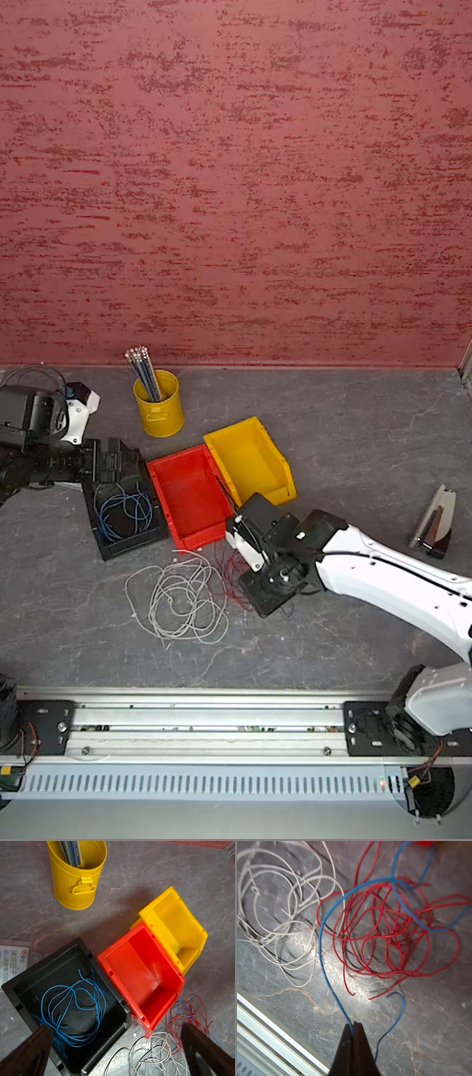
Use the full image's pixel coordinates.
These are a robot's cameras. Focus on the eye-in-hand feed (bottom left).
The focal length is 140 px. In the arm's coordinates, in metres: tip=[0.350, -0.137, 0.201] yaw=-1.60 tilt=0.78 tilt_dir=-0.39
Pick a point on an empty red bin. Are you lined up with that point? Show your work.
Empty red bin: at (134, 968)
Going straight down, the gripper lands at: (85, 1005)
Error right in the image ≈ 0.110 m
Error up in the image ≈ 0.074 m
Image right, in the arm's axes = (cos(yaw), sin(yaw)) = (cos(-1.60), sin(-1.60)) = (-0.029, -1.000)
Image up, in the arm's axes = (-sin(yaw), cos(yaw)) = (1.000, -0.029)
Move = error right × image right + error up × image up = 0.110 × (-0.029, -1.000) + 0.074 × (1.000, -0.029) = (0.071, -0.112) m
New position = tip + move = (0.350, -0.137) + (0.071, -0.112) = (0.421, -0.249) m
Distance to move = √(0.071² + (-0.112)²) = 0.133 m
Lined up (within 0.02 m)? 0.133 ≥ 0.02, so no
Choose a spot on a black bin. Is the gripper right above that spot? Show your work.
Black bin: at (58, 952)
Going straight down, the gripper lands at: (85, 1005)
Error right in the image ≈ -0.052 m
Error up in the image ≈ 0.078 m
Image right, in the arm's axes = (cos(yaw), sin(yaw)) = (cos(-1.60), sin(-1.60)) = (-0.029, -1.000)
Image up, in the arm's axes = (-sin(yaw), cos(yaw)) = (1.000, -0.029)
Move = error right × image right + error up × image up = -0.052 × (-0.029, -1.000) + 0.078 × (1.000, -0.029) = (0.080, 0.050) m
New position = tip + move = (0.350, -0.137) + (0.080, 0.050) = (0.430, -0.087) m
Distance to move = √(0.080² + 0.050²) = 0.094 m
Lined up (within 0.02 m)? 0.094 ≥ 0.02, so no
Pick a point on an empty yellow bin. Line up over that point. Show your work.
Empty yellow bin: at (176, 921)
Going straight down, the gripper lands at: (85, 1005)
Error right in the image ≈ 0.217 m
Error up in the image ≈ 0.186 m
Image right, in the arm's axes = (cos(yaw), sin(yaw)) = (cos(-1.60), sin(-1.60)) = (-0.029, -1.000)
Image up, in the arm's axes = (-sin(yaw), cos(yaw)) = (1.000, -0.029)
Move = error right × image right + error up × image up = 0.217 × (-0.029, -1.000) + 0.186 × (1.000, -0.029) = (0.180, -0.222) m
New position = tip + move = (0.350, -0.137) + (0.180, -0.222) = (0.530, -0.359) m
Distance to move = √(0.180² + (-0.222)²) = 0.286 m
Lined up before the move (within 0.02 m)? 0.286 ≥ 0.02, so no
